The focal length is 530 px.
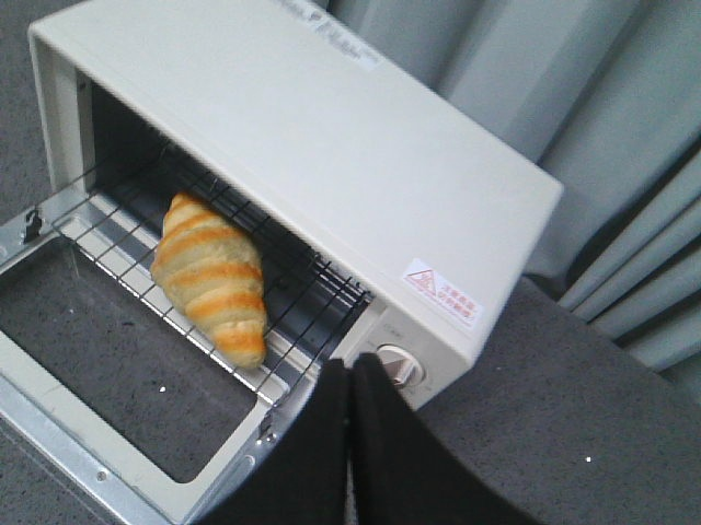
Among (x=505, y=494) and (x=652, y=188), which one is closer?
(x=505, y=494)

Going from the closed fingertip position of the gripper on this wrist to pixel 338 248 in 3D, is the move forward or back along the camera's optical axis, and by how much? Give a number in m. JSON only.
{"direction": "forward", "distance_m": 0.212}

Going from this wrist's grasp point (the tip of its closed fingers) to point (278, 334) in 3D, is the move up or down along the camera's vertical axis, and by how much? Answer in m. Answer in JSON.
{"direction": "down", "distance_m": 0.040}

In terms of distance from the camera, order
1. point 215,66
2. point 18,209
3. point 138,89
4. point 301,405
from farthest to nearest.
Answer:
point 18,209, point 301,405, point 215,66, point 138,89

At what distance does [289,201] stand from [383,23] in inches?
12.32

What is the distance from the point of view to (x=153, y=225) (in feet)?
1.583

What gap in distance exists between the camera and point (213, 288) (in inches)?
15.29

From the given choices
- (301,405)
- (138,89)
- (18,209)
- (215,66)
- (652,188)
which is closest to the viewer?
(138,89)

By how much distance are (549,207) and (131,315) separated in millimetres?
364

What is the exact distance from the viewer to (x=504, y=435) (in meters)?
0.532

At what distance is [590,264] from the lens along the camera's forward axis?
0.622m

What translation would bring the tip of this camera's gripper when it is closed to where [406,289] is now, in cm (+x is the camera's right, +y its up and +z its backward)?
(3.1, 0.8, -21.2)

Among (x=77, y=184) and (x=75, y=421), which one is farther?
(x=77, y=184)

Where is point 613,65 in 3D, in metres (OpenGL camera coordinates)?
(0.241, 0.173, -0.503)

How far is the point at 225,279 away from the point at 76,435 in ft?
0.495

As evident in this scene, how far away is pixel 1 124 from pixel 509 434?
587 millimetres

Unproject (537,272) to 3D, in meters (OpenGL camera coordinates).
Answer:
(0.231, -0.028, -0.682)

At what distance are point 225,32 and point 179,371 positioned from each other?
0.279 m

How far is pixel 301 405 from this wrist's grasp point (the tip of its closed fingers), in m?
0.341

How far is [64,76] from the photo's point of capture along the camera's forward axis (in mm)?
386

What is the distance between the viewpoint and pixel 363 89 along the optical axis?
0.426m

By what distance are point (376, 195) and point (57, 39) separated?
0.748 feet

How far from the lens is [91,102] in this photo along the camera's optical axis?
410 mm

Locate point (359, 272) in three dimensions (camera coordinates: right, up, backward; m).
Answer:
(0.003, -0.013, -0.325)

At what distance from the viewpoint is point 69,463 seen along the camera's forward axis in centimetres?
37.1

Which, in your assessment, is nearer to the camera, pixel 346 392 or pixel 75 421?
pixel 346 392

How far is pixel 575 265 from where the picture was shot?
2.093 feet
